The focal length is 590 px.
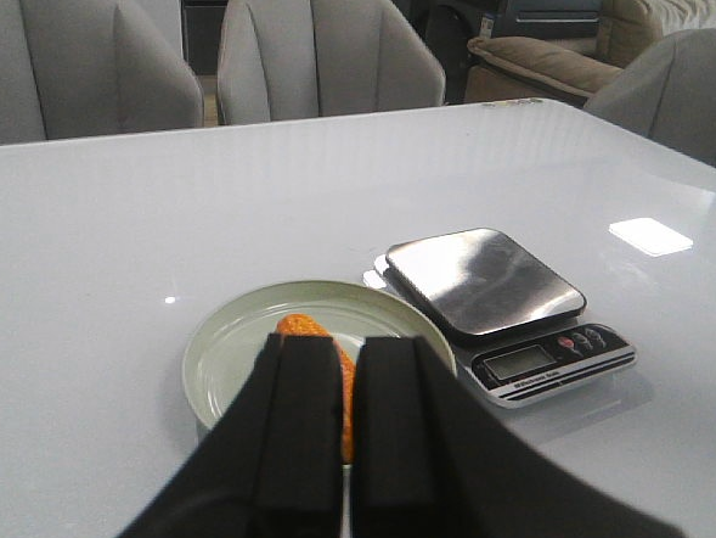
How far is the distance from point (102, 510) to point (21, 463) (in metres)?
0.068

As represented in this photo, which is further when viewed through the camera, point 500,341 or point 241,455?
point 500,341

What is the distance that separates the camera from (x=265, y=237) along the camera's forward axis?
63.0cm

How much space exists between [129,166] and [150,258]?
229 mm

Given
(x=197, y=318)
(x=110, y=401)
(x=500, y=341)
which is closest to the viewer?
(x=110, y=401)

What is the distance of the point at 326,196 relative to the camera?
0.724 m

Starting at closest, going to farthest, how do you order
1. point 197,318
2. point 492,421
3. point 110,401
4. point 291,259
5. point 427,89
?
point 492,421, point 110,401, point 197,318, point 291,259, point 427,89

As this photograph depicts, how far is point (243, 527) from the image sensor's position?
6.5cm

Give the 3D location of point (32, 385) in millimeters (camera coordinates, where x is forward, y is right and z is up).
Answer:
(432, -233, -83)

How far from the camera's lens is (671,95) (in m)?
1.152

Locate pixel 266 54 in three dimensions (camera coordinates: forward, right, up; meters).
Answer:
(1.155, -0.180, 0.423)

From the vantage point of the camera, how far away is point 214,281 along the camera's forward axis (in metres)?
0.556

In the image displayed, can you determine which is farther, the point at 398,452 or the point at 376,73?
the point at 376,73

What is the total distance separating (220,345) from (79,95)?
2.544 ft

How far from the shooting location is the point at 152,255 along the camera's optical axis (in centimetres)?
58.7

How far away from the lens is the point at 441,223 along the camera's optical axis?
0.690m

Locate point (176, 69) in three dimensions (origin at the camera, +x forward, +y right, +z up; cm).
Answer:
(102.3, -31.6, 34.6)

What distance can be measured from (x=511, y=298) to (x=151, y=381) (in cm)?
29.3

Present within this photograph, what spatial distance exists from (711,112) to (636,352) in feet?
2.729

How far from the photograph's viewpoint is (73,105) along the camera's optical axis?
103.4 centimetres

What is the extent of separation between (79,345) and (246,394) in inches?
16.93

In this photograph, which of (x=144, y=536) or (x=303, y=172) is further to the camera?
(x=303, y=172)

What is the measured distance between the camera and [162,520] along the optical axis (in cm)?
6.6
